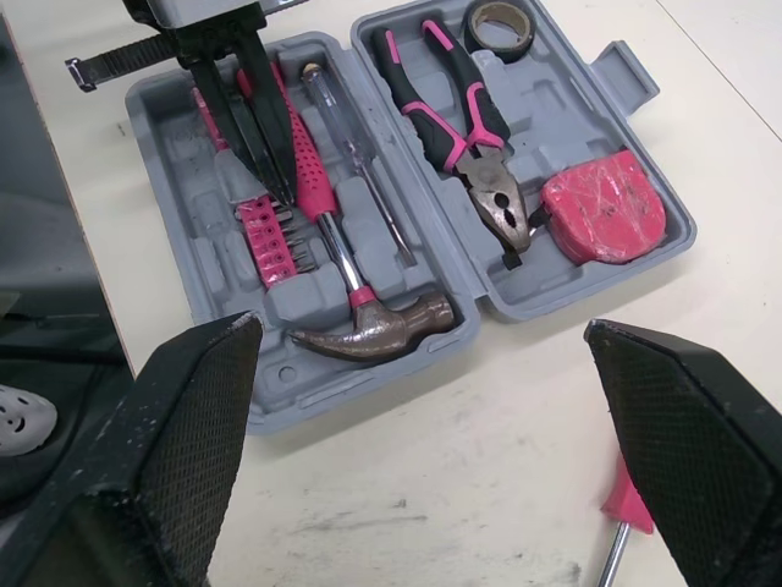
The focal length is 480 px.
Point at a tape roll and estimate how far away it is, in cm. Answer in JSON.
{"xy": [477, 21], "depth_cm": 28.6}
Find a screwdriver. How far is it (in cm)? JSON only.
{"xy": [623, 506], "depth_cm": 20.5}
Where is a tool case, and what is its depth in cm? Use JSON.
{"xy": [566, 109], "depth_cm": 27.1}
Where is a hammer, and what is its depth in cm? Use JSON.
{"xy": [384, 335], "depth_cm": 21.4}
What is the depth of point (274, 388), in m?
0.212
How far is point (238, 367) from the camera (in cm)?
8.7
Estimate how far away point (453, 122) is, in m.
0.264
